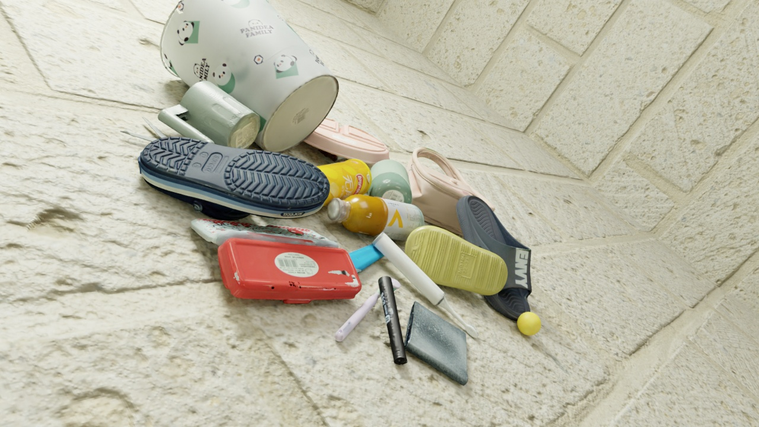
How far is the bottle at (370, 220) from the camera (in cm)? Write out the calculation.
Edges: (327, 206), (425, 224)
True size across the line of sight: about 17.0 cm
Apparent size = sqrt((425 - 327)^2 + (224 - 206)^2) = 100 px
Focal length: about 540 px
Depth = focal length * true size / apparent size = 540 * 17.0 / 100 = 91.8 cm
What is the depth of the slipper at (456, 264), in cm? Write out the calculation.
Edges: (406, 240), (504, 286)
True size across the line of sight: about 18.9 cm
Apparent size = sqrt((504 - 406)^2 + (286 - 240)^2) = 108 px
Depth = focal length * true size / apparent size = 540 * 18.9 / 108 = 94.5 cm
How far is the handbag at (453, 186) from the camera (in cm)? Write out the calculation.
Edges: (434, 150), (493, 210)
True size across the line of sight: about 18.6 cm
Apparent size = sqrt((493 - 434)^2 + (210 - 150)^2) = 84 px
Depth = focal length * true size / apparent size = 540 * 18.6 / 84 = 119.6 cm
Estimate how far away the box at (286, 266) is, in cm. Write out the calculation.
Edges: (191, 222), (360, 289)
True size across the line of sight: about 23.6 cm
Apparent size = sqrt((360 - 191)^2 + (289 - 222)^2) = 182 px
Depth = focal length * true size / apparent size = 540 * 23.6 / 182 = 70.0 cm
